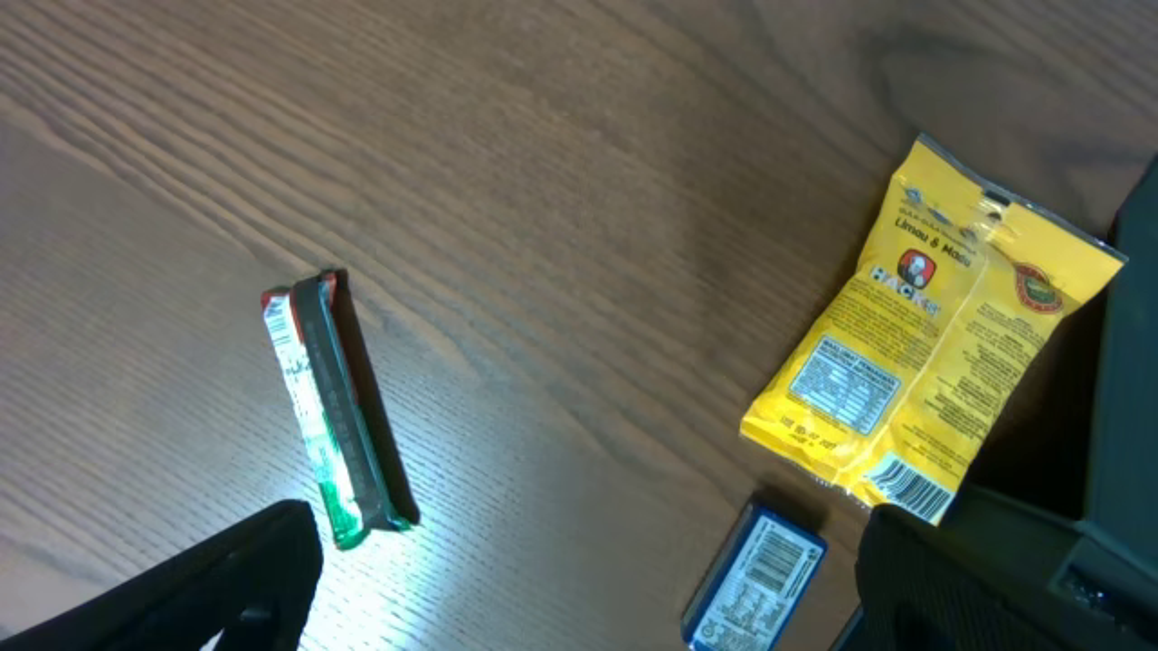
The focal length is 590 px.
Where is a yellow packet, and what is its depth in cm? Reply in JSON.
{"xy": [923, 335], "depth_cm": 27.5}
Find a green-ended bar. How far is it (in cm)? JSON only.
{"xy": [341, 407], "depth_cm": 28.6}
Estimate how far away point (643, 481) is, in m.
0.304
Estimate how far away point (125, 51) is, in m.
0.306
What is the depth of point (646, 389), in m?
0.304
